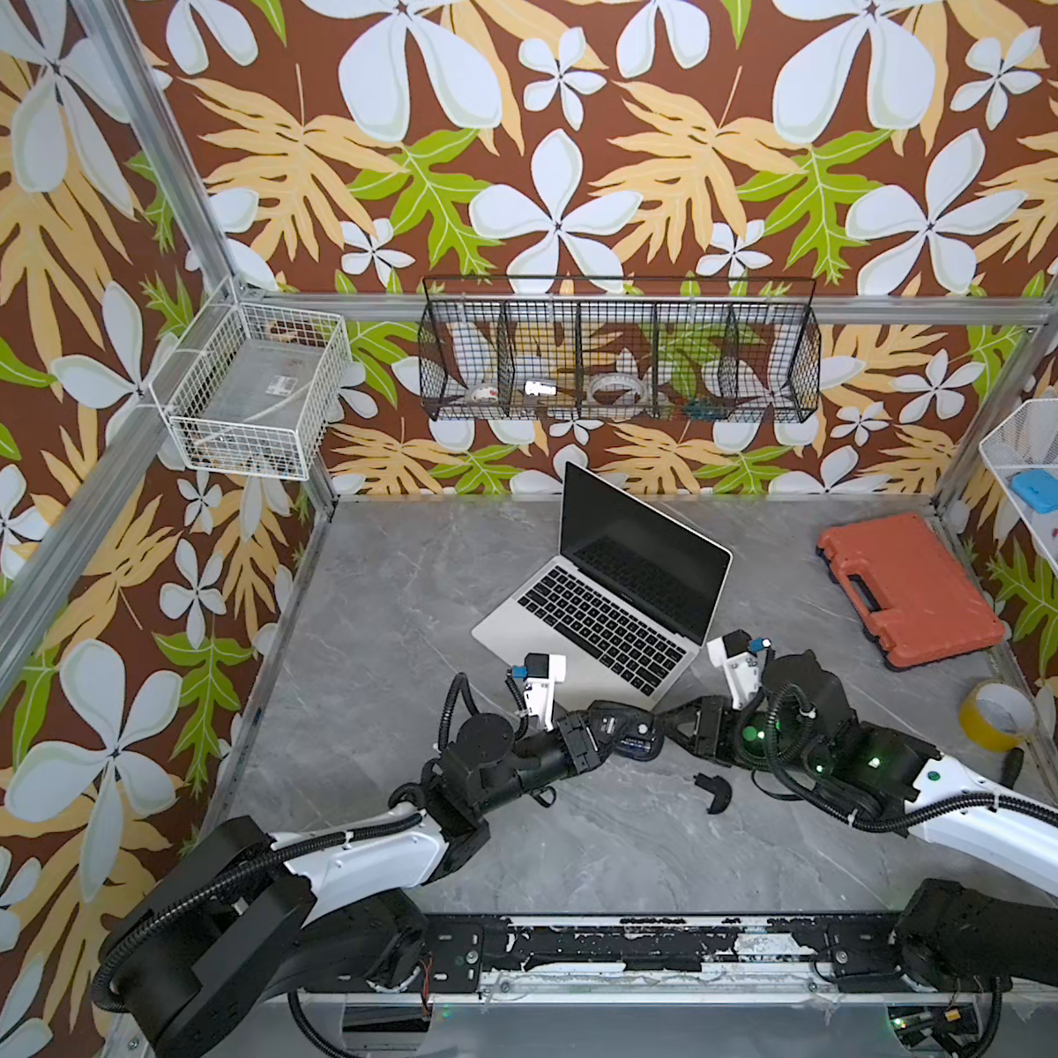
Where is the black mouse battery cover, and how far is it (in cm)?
(718, 786), 88.2 cm
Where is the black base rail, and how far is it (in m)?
(556, 955), 0.764 m
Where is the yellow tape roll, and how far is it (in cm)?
(995, 716), 95.1 cm
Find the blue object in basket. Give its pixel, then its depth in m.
(1043, 491), 0.870 m
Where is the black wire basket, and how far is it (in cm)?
(507, 348), 97.9 cm
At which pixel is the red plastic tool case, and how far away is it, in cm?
(910, 601), 101.5 cm
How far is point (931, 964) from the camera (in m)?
0.650
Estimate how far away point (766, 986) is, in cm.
74.6
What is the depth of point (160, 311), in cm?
80.4
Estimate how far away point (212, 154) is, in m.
0.803
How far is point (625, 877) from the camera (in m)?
0.818
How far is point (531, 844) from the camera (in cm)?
84.5
